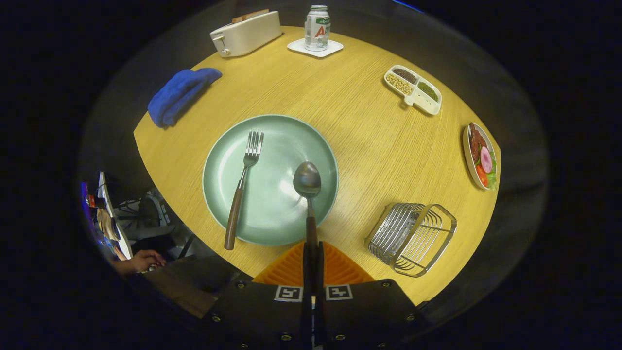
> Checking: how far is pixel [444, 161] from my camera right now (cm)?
About 25.3 cm.
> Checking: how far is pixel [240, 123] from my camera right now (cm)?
About 21.6 cm.
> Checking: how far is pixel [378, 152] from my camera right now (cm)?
About 25.1 cm.
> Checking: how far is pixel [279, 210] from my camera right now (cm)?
About 22.8 cm.
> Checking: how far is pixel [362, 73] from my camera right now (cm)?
About 28.1 cm.
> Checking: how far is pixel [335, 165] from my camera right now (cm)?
About 21.5 cm.
